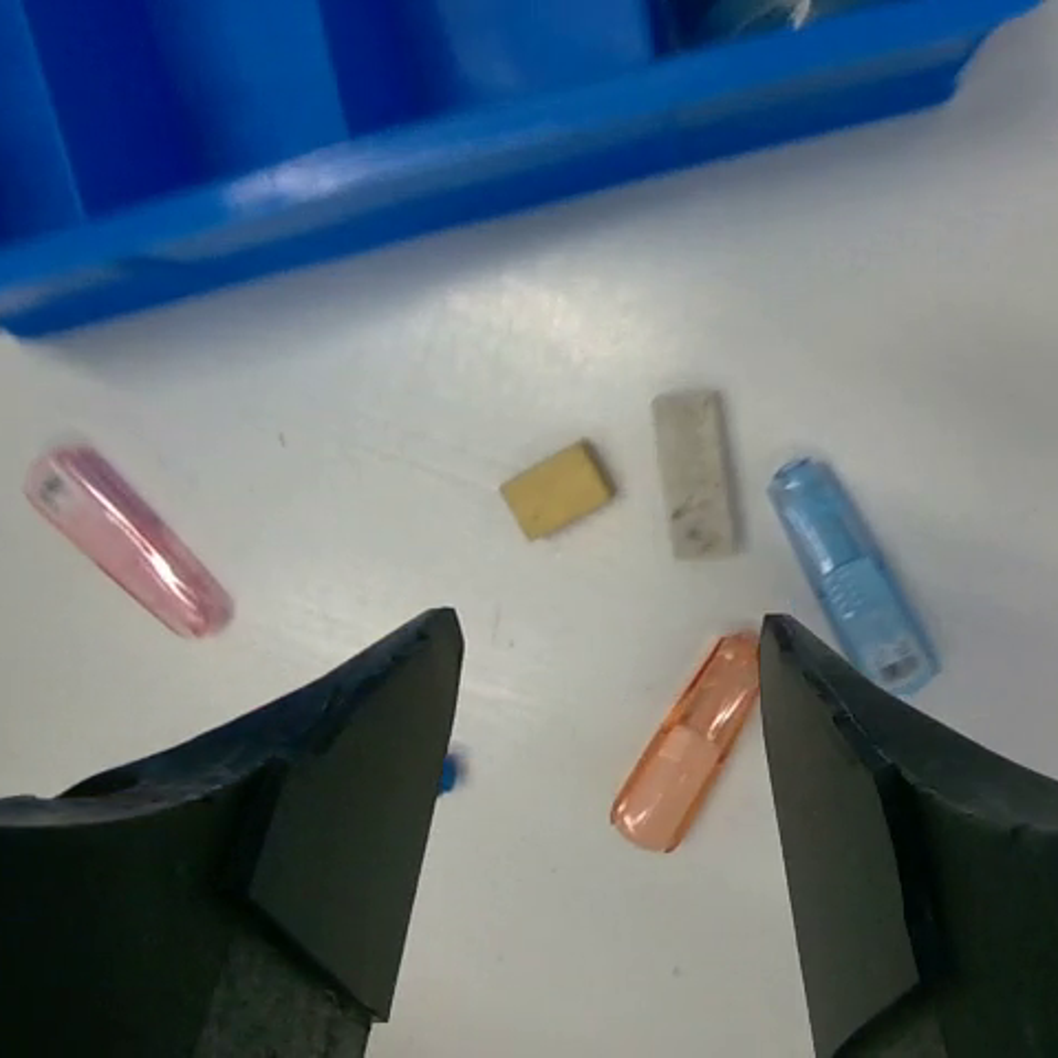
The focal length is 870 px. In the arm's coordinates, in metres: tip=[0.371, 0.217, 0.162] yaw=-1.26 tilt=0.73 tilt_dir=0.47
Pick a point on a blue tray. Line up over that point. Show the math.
Blue tray: at (122, 155)
Spot straight below the gripper: (685, 516)
Offset right in the picture ~ -0.170 m
Offset up in the picture ~ 0.114 m
Picture right, in the arm's axes = (cos(yaw), sin(yaw)) = (cos(-1.26), sin(-1.26)) = (0.306, -0.952)
Picture up, in the arm's axes = (-sin(yaw), cos(yaw)) = (0.952, 0.306)
Move = offset right * picture right + offset up * picture up = -0.170 * (0.306, -0.952) + 0.114 * (0.952, 0.306) = (0.057, 0.197) m
Target = tip + move = (0.371, 0.217) + (0.057, 0.197) = (0.428, 0.414) m
Length of the move = sqrt(0.057**2 + 0.197**2) = 0.205 m
Lined up before moving (within 0.02 m)? 0.205 >= 0.02, so no
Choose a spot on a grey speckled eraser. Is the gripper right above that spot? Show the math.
Grey speckled eraser: at (691, 430)
Spot straight below the gripper: (685, 516)
Offset right in the picture ~ 0.002 m
Offset up in the picture ~ 0.029 m
Picture right, in the arm's axes = (cos(yaw), sin(yaw)) = (cos(-1.26), sin(-1.26)) = (0.306, -0.952)
Picture up, in the arm's axes = (-sin(yaw), cos(yaw)) = (0.952, 0.306)
Move = offset right * picture right + offset up * picture up = 0.002 * (0.306, -0.952) + 0.029 * (0.952, 0.306) = (0.028, 0.007) m
Target = tip + move = (0.371, 0.217) + (0.028, 0.007) = (0.399, 0.224) m
Length of the move = sqrt(0.028**2 + 0.007**2) = 0.029 m
Lined up (within 0.02 m)? 0.029 >= 0.02, so no
